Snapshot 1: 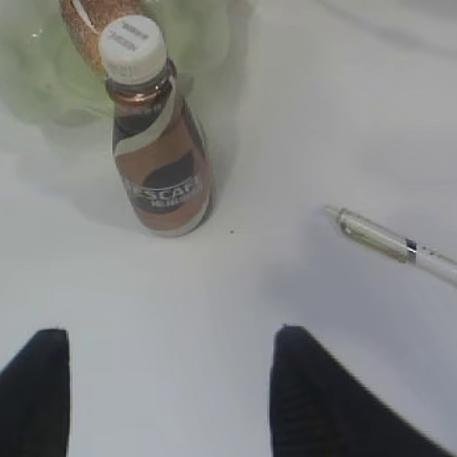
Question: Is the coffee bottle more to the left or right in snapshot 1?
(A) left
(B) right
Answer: (A)

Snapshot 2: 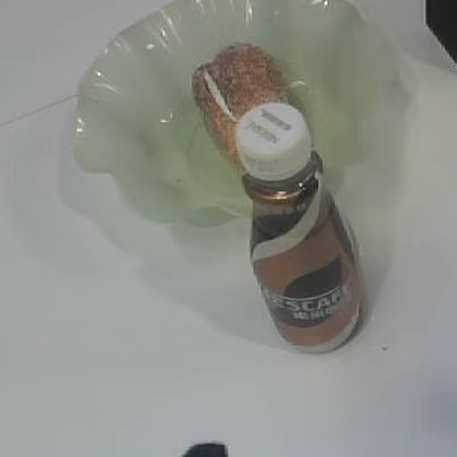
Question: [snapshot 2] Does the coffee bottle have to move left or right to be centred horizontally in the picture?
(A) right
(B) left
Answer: (B)

